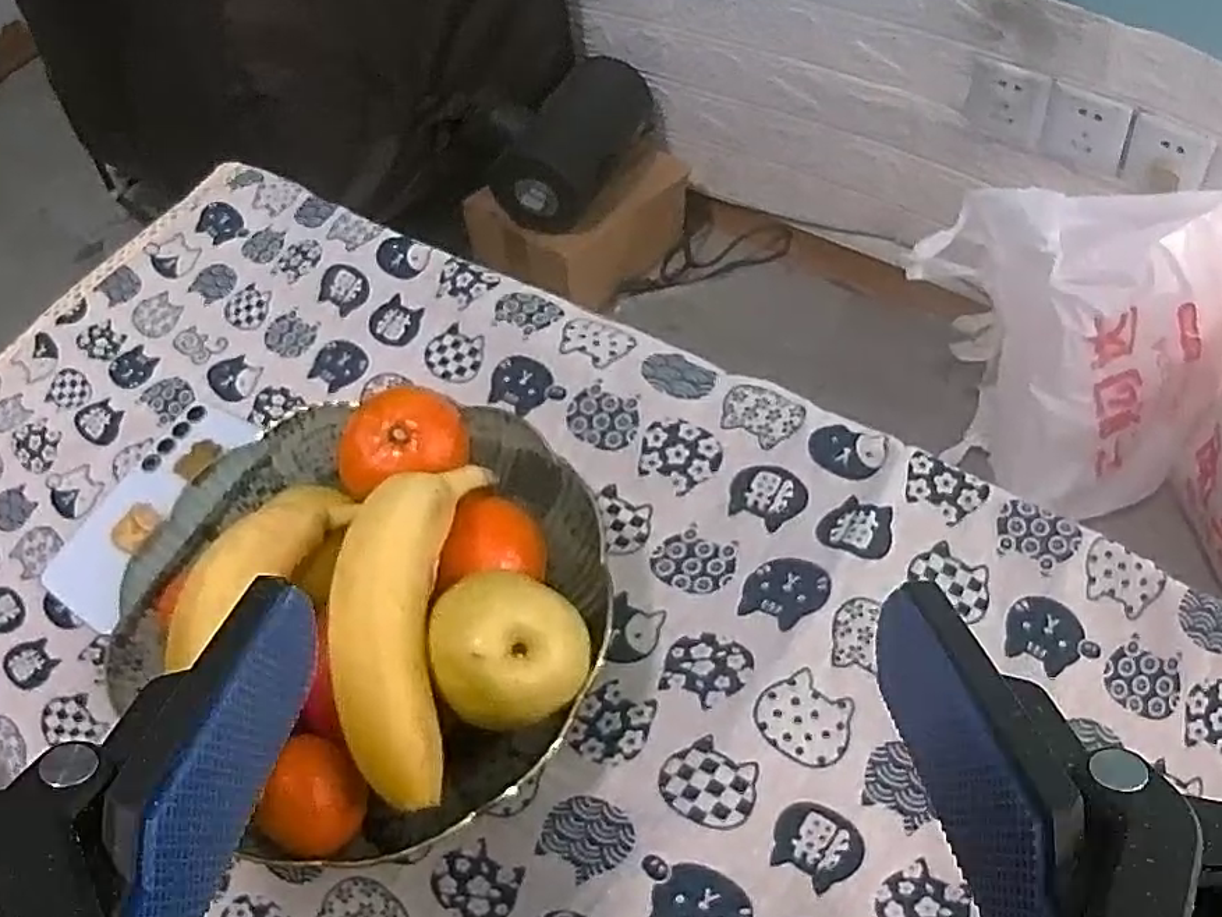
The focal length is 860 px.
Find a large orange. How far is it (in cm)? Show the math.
Location: (406, 428)
Edge pixels: (337, 455), (461, 415)
Apparent span = √((461 - 337)² + (455 - 415)²) = 130 px
Real span ≈ 6.2 cm
Distance from the camera = focal length · real span / apparent span = 860 · 6.2 / 130 = 41.0 cm
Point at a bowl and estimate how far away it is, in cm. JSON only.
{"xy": [491, 768], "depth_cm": 30.1}
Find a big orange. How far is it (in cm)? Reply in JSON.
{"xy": [491, 535], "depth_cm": 36.3}
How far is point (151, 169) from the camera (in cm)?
87.9
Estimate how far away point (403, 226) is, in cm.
97.1
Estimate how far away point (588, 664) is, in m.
0.300
